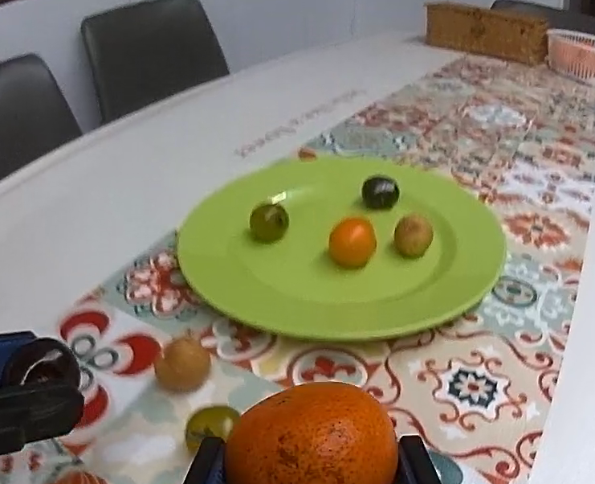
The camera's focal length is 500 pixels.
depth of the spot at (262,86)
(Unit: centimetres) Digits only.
73.7

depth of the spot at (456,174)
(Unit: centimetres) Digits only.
44.5

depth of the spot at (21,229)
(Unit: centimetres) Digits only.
41.5

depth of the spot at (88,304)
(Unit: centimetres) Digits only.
31.2

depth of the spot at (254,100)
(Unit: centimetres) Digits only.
66.8

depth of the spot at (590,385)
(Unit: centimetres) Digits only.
22.9

